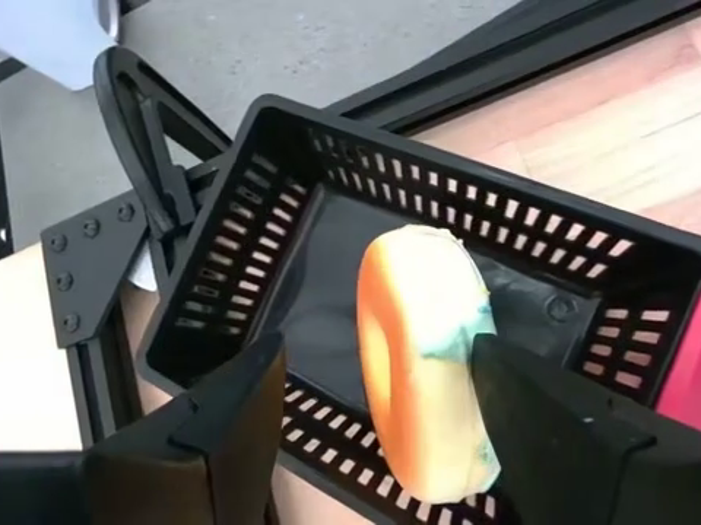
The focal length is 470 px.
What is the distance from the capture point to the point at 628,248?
146 mm

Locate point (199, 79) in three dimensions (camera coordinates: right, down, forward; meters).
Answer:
(-0.425, -0.514, 1.313)

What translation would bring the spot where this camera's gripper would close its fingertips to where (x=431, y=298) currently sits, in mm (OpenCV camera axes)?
(14, -12, 8)

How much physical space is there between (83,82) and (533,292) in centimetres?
159.8

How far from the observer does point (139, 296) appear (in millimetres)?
232

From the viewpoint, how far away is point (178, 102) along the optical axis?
25.1cm

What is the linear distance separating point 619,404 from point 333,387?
140 millimetres

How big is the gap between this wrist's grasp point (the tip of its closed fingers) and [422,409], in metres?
0.020

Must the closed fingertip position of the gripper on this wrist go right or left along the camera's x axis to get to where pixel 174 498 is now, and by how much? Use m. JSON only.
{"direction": "left", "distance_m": 0.025}

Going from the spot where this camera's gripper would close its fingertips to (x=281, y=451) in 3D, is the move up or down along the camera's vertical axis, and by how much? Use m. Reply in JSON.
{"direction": "down", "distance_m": 0.040}

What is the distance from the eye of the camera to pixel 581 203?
14.0 centimetres

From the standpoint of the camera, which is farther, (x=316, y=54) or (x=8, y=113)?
(x=8, y=113)

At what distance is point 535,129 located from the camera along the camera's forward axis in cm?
19.8

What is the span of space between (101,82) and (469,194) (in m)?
0.162

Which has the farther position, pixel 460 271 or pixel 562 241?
pixel 562 241

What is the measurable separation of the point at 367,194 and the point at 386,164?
3.2 centimetres

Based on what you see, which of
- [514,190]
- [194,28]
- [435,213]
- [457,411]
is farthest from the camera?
[194,28]

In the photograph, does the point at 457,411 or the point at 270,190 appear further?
the point at 270,190

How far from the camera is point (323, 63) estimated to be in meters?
1.218

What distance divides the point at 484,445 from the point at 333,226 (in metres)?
0.121

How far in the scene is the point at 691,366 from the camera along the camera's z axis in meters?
0.124

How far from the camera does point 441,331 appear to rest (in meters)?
0.115

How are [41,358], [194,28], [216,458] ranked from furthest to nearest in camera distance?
[194,28] > [41,358] > [216,458]

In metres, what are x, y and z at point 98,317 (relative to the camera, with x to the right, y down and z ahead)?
(-0.114, 0.025, 0.210)

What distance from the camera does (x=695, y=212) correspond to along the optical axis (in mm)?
179

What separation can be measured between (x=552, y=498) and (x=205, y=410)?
0.057 metres

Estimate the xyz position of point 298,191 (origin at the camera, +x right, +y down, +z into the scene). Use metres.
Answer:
(-0.023, -0.031, 0.207)
